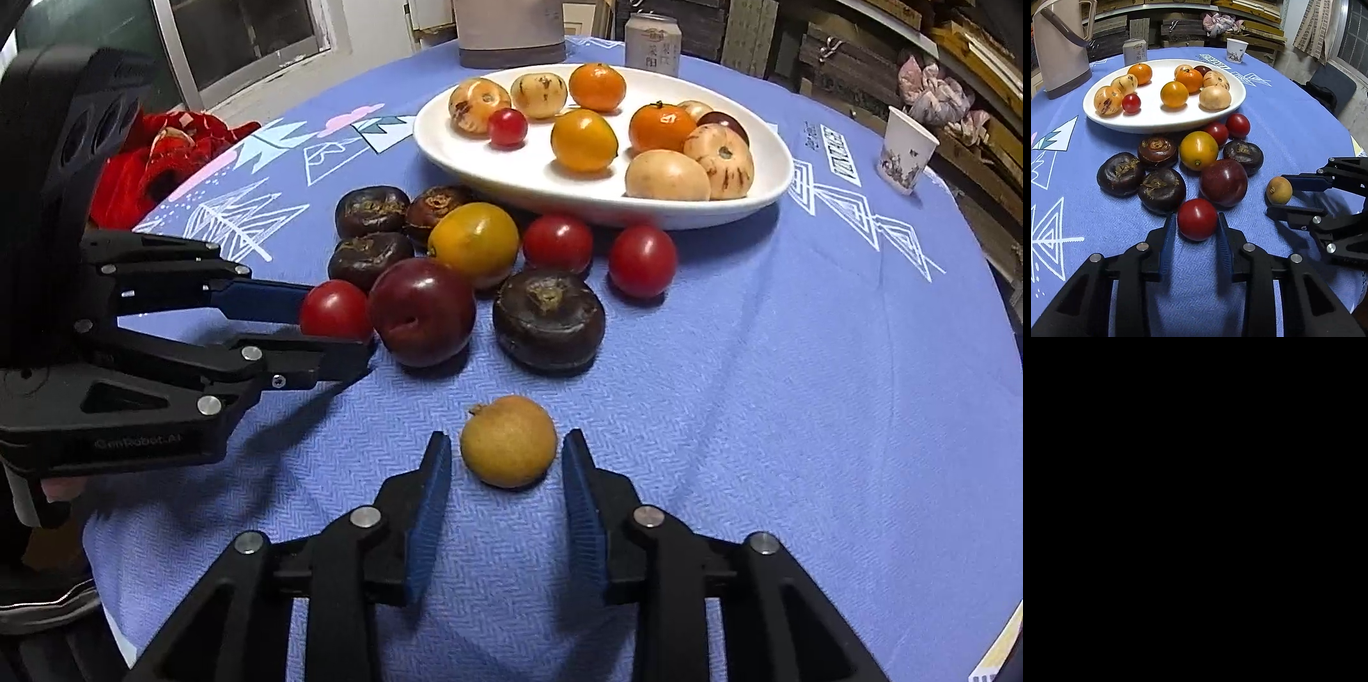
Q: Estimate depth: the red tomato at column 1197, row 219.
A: about 10.4 centimetres
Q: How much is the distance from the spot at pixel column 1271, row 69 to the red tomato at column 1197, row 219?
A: about 59.7 centimetres
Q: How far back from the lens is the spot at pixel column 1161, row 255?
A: about 7.4 centimetres
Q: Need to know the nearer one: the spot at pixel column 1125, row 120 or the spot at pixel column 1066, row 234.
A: the spot at pixel column 1066, row 234
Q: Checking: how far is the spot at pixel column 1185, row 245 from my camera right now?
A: about 11.7 centimetres
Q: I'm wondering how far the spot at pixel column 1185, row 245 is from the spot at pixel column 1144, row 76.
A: about 27.4 centimetres
